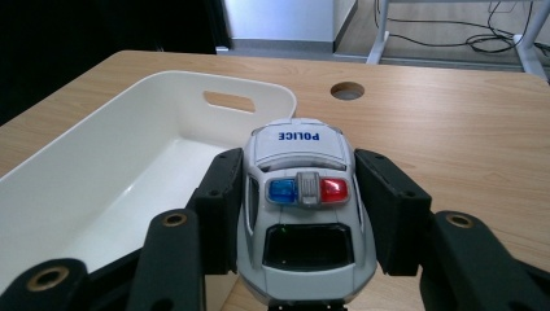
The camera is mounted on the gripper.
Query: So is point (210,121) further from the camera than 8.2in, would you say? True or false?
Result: True
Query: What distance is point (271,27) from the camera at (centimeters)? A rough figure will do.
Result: 186cm
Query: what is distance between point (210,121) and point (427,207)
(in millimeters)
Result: 311mm
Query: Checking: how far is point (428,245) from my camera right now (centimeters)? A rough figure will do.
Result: 7cm
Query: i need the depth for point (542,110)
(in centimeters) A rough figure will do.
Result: 34cm
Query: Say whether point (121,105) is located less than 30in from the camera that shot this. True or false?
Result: True
